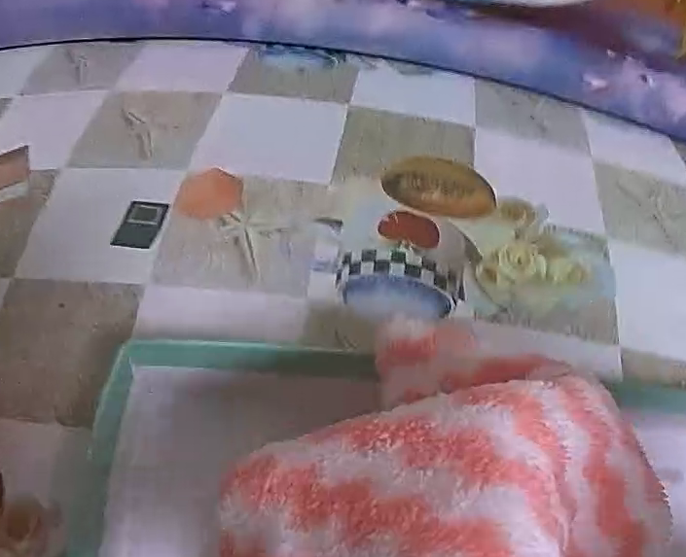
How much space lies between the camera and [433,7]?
0.317m

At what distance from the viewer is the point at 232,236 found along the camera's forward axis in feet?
0.820

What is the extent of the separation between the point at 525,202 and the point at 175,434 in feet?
0.619

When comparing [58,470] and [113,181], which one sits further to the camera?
[113,181]

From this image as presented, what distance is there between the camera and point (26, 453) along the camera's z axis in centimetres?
19.0

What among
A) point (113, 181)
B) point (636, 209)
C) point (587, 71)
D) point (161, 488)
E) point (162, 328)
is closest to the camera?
point (161, 488)

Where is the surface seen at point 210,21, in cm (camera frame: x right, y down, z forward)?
(-8.6, -15.6, 33.1)

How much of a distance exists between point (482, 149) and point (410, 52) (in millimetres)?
84

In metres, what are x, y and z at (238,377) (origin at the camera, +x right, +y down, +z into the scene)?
(-0.035, 0.031, 0.196)

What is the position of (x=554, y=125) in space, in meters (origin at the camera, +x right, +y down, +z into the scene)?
(0.113, -0.092, 0.321)

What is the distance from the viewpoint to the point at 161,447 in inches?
7.50

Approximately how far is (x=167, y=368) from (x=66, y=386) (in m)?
0.050

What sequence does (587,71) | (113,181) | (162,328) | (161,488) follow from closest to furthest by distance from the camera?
(161,488)
(162,328)
(113,181)
(587,71)

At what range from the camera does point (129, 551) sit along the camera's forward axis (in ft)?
0.557

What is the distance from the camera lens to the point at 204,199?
26.1cm

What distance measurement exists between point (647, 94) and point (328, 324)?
250 mm

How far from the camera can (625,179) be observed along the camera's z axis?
0.302 metres

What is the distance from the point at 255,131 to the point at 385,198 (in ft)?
0.252

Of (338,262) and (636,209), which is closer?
(338,262)

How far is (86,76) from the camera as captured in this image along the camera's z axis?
1.035ft

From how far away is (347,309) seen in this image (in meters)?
0.233
